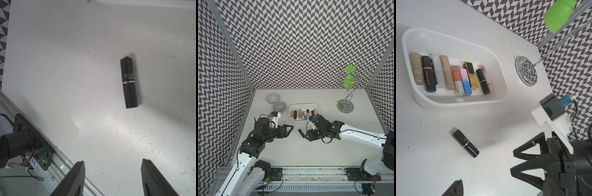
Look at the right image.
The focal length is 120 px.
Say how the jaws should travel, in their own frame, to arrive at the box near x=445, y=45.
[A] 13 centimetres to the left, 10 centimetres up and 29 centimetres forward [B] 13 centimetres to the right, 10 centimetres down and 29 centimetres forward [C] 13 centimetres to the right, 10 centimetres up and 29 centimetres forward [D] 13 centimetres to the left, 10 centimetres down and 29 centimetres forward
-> A
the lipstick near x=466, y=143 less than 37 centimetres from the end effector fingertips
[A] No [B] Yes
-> B
